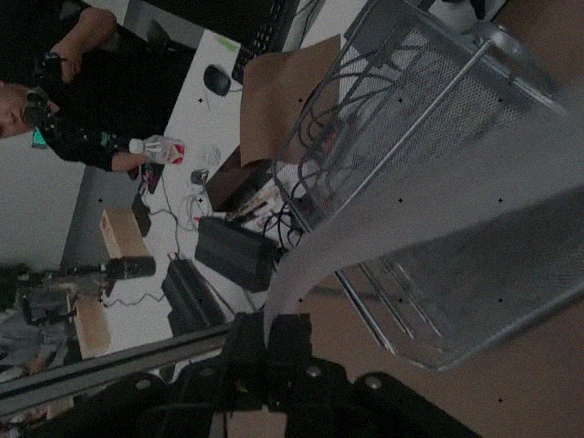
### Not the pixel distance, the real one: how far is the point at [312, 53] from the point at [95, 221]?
4.51 m

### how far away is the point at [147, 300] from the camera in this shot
1.30 m

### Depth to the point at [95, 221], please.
4.42 m

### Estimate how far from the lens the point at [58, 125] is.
0.97 m

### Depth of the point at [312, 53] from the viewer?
0.71 m

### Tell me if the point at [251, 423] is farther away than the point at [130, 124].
no

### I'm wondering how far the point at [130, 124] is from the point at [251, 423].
1.34 m

